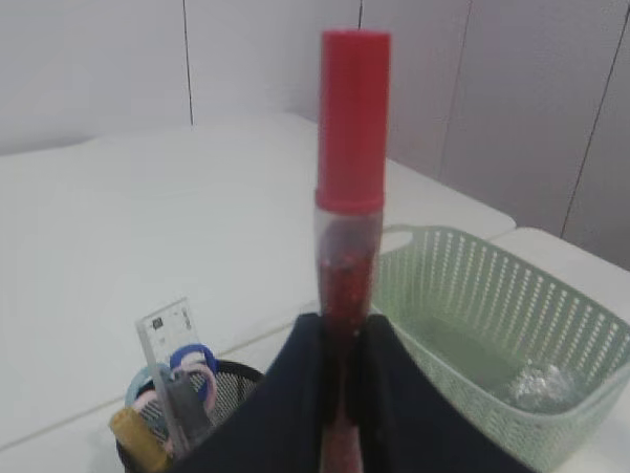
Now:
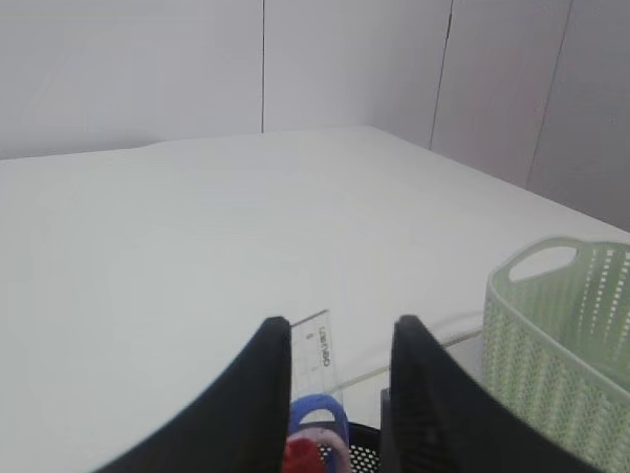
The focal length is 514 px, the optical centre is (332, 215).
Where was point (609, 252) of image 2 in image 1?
[437, 233]
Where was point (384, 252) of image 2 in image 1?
[290, 234]
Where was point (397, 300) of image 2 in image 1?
[295, 274]
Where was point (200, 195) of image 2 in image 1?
[133, 190]
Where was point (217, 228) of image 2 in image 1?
[148, 220]
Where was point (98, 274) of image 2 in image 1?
[45, 265]
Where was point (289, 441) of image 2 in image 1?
[174, 370]
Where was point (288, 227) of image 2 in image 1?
[211, 216]
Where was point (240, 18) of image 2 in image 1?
[164, 22]
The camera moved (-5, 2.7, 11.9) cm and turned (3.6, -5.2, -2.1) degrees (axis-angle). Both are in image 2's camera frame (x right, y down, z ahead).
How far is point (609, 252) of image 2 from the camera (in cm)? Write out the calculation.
Same point in image 1: (437, 233)
Lens distortion: small
Corrected for the turn = (437, 233) rotated by (-3.6, 5.2, 2.1) degrees = (486, 271)
Disparity in x = 486 - 609 = -123 px
Pixels from centre = 486 - 332 = 154 px
Depth = (focal length * move right - pixels from centre * move ahead) / disparity = (514 * (-5) - 154 * 11.9) / (-123) = (-2570 - 1832.6) / (-123) = -4402.6 / (-123) = 35.8 cm
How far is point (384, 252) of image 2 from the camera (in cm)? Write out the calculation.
Same point in image 1: (290, 234)
Lens distortion: small
Corrected for the turn = (290, 234) rotated by (-3.6, 5.2, 2.1) degrees = (335, 266)
Disparity in x = 335 - 384 = -49 px
Pixels from centre = 335 - 332 = 3 px
Depth = (focal length * move right - pixels from centre * move ahead) / disparity = (514 * (-5) - 3 * 11.9) / (-49) = (-2570 - 35.7) / (-49) = -2605.7 / (-49) = 53.2 cm
